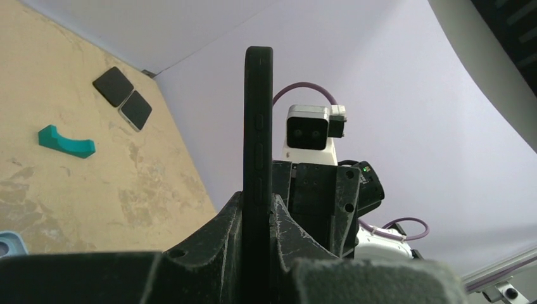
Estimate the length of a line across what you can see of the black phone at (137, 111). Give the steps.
Physical size: about 6.9 cm
Edge pixels: (126, 100), (146, 120)
Size in pixels = sqrt((146 - 126)^2 + (120 - 100)^2) = 28 px
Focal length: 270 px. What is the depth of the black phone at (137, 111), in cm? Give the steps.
Depth = focal length * physical size / size in pixels = 270 * 6.9 / 28 = 66.5 cm
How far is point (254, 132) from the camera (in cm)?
11.1
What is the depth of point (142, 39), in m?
0.790
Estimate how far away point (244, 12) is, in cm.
89.2
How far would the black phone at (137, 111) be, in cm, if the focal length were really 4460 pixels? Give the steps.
Depth = focal length * physical size / size in pixels = 4460 * 6.9 / 28 = 1099.1 cm
